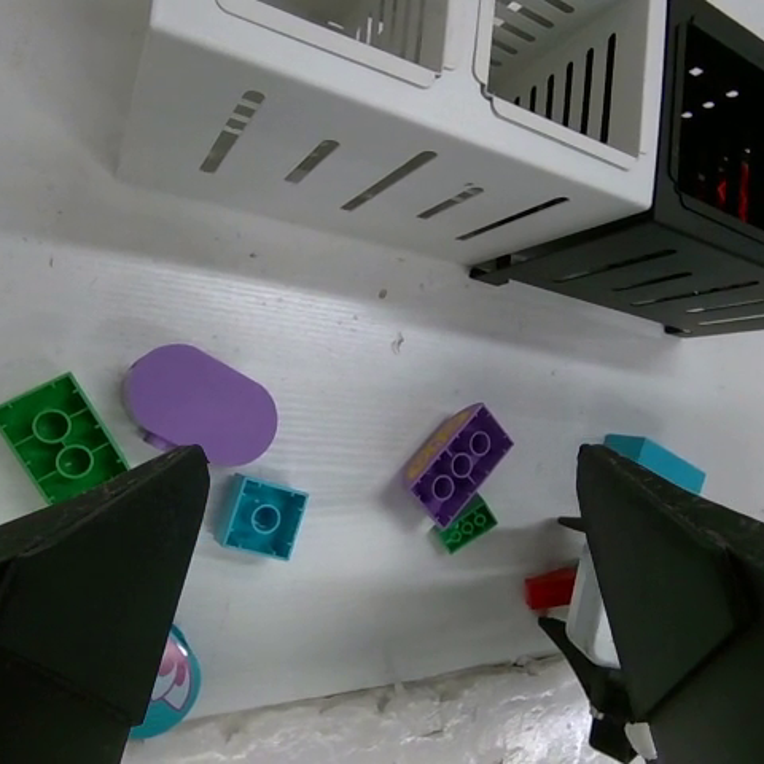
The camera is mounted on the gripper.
Suppose a light puff of air blows the purple lego at pixel (x=448, y=470) slightly toward the camera's right. Do the purple lego at pixel (x=448, y=470) and the green lego at pixel (x=51, y=428) end up closer together or further apart? further apart
Measuring each object's horizontal distance from the right edge of the image, which is farther, the purple lego at pixel (x=448, y=470) or the green lego at pixel (x=51, y=428)? the green lego
